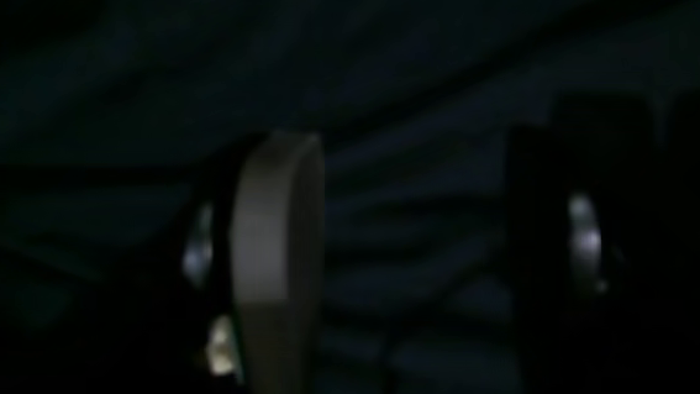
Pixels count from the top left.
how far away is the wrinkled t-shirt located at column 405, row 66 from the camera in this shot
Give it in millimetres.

245 millimetres

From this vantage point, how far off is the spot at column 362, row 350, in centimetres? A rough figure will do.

24 centimetres

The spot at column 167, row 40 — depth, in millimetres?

288 millimetres

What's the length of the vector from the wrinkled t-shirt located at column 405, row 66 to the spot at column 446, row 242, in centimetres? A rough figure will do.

7 centimetres

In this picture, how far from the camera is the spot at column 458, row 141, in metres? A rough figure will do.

0.23 metres

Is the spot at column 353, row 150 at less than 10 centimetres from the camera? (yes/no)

No

